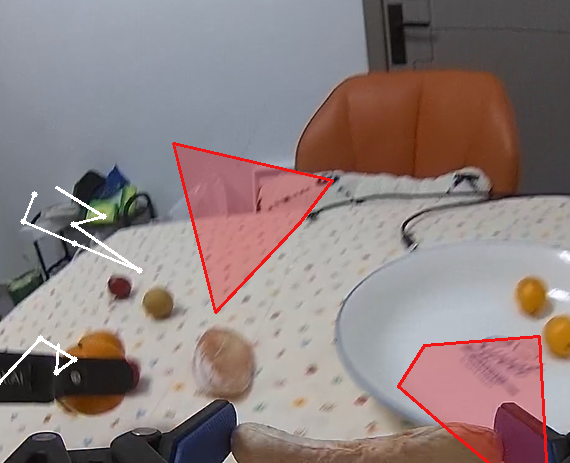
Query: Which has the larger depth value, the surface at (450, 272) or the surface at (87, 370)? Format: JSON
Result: {"result": "surface at (450, 272)"}
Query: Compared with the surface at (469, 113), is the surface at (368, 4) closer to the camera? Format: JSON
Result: {"result": false}
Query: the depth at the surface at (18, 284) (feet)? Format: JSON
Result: {"result_ft": 6.5}
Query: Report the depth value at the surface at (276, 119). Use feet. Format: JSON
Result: {"result_ft": 5.9}
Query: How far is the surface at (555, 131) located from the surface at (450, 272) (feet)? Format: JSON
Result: {"result_ft": 5.1}
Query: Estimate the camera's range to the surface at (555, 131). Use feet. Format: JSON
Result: {"result_ft": 5.0}
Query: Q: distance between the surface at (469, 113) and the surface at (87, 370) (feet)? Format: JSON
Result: {"result_ft": 2.7}
